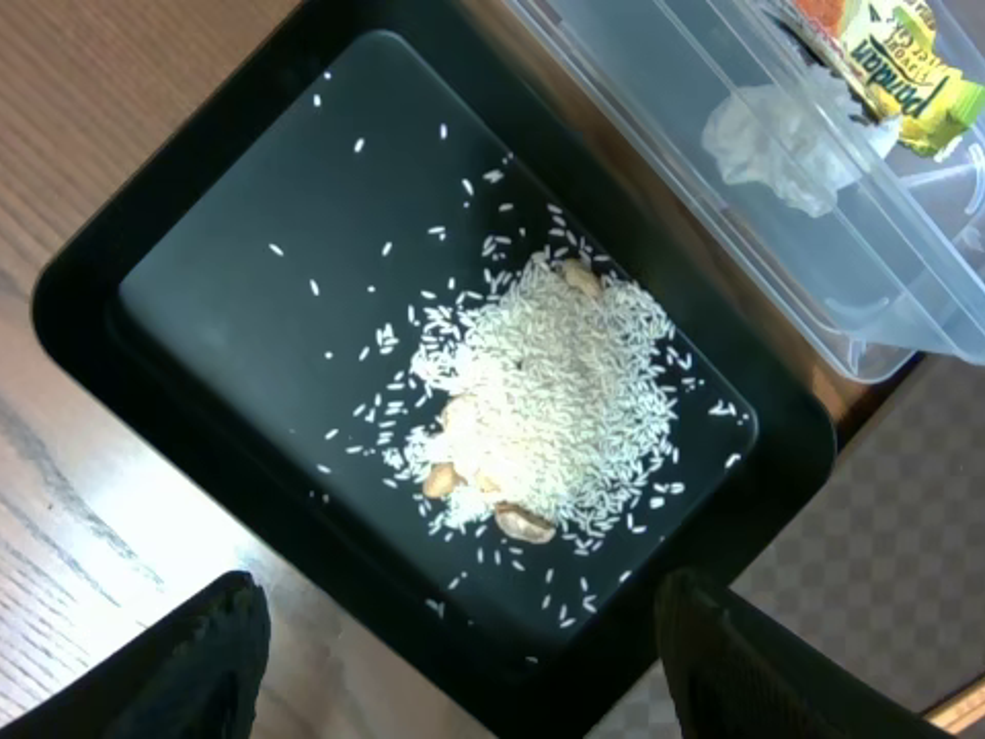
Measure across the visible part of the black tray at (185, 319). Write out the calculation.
Real size ≈ 26.9 cm
Edges: (191, 121), (656, 574)
Apparent size = √((656 − 191)² + (574 − 121)²) = 649 px
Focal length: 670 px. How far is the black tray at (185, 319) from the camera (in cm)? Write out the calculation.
Depth = focal length × real size ÷ apparent size = 670 × 26.9 ÷ 649 = 27.8 cm
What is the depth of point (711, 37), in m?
0.21
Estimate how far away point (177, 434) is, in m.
0.26
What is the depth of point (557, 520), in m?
0.30
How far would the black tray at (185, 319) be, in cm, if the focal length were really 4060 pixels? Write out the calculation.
Depth = focal length × real size ÷ apparent size = 4060 × 26.9 ÷ 649 = 168.3 cm
